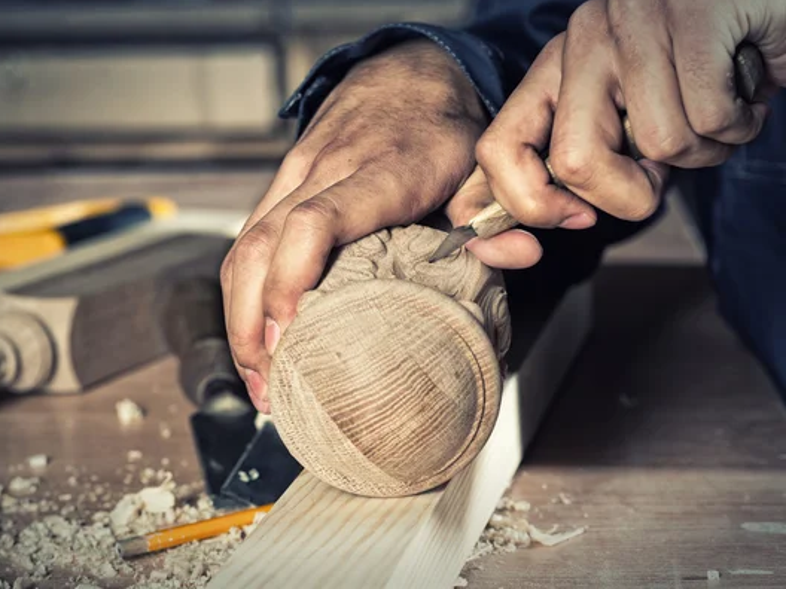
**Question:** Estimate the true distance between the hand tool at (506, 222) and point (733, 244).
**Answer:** around 281 millimetres

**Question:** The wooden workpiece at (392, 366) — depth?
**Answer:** around 515 millimetres

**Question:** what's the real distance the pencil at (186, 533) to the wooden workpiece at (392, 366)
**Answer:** around 132 millimetres

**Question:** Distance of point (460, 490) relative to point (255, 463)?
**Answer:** around 114 millimetres

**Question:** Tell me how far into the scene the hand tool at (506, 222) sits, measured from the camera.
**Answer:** around 563 millimetres

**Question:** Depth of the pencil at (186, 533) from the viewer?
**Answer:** around 593 millimetres

